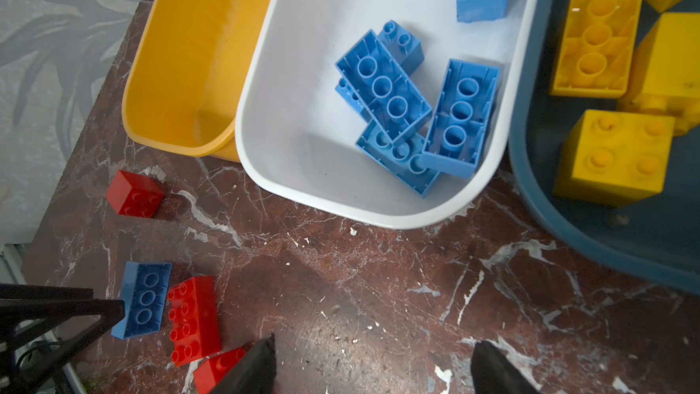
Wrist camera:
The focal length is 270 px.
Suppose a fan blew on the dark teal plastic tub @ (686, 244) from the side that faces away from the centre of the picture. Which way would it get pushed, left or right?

left

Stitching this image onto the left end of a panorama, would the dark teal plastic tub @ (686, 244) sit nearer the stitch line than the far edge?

yes

